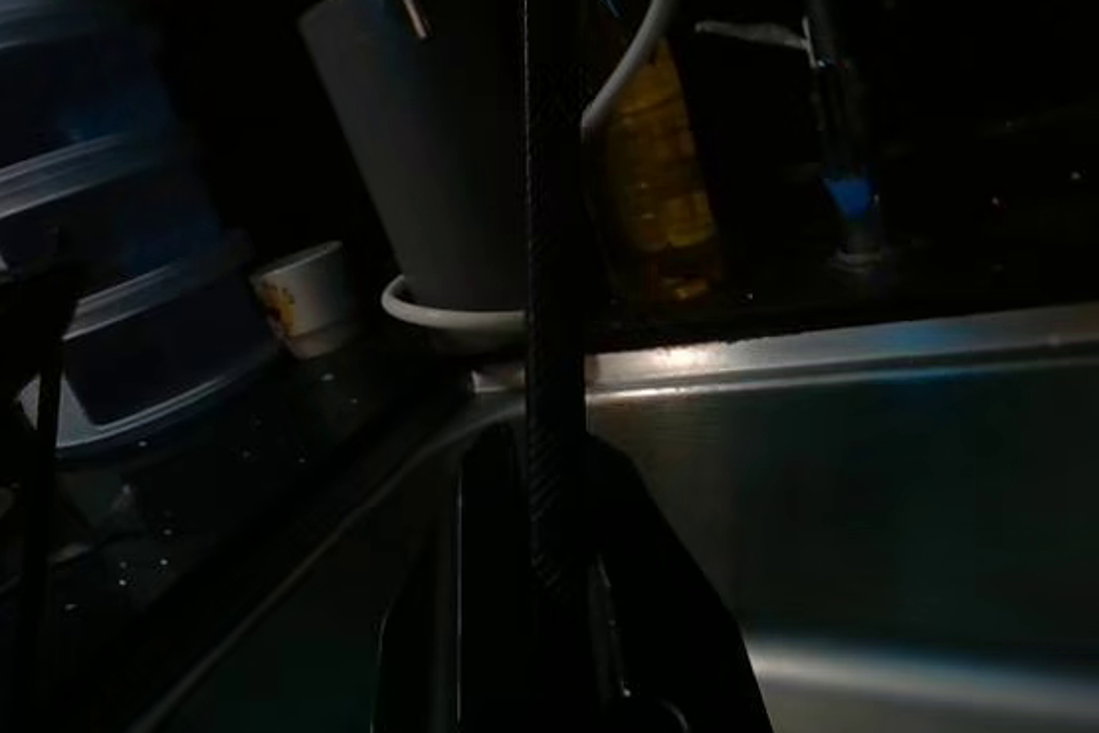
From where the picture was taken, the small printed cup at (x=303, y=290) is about 65.6 cm away.
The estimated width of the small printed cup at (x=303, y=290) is 7.4 cm.
